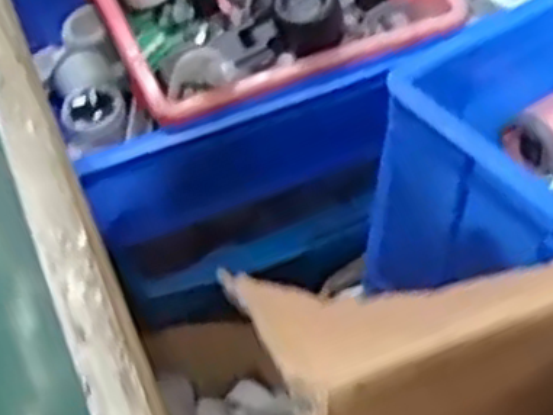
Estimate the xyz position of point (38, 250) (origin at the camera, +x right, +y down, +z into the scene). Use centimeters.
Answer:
(-8.6, 1.5, 35.4)

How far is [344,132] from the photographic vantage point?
2.882 feet

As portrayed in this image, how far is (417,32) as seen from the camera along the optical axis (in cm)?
85.3

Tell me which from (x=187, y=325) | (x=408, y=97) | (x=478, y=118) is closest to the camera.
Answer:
(x=408, y=97)

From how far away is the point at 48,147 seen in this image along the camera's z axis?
15.14 inches

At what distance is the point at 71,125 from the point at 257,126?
0.187 meters

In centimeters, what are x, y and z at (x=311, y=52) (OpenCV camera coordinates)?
(2.9, -12.8, 82.2)

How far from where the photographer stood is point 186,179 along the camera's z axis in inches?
32.95

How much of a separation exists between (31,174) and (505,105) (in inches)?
19.97

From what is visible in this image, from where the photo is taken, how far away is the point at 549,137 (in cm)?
74.5

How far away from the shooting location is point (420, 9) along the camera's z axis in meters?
0.907

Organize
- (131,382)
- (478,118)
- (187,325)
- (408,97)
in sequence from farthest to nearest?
(187,325), (478,118), (408,97), (131,382)

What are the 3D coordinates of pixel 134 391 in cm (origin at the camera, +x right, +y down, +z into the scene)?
(-4.4, 5.7, 31.0)

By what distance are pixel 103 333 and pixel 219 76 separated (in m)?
0.506

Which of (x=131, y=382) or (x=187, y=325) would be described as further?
(x=187, y=325)

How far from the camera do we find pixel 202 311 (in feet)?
2.826

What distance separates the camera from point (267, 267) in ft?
2.811

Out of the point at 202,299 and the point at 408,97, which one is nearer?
the point at 408,97

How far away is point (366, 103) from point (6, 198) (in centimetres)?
53.2

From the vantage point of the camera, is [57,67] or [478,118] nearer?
[478,118]

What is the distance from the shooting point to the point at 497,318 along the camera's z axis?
0.338 meters

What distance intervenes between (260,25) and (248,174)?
129 mm

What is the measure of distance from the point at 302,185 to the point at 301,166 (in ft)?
0.084
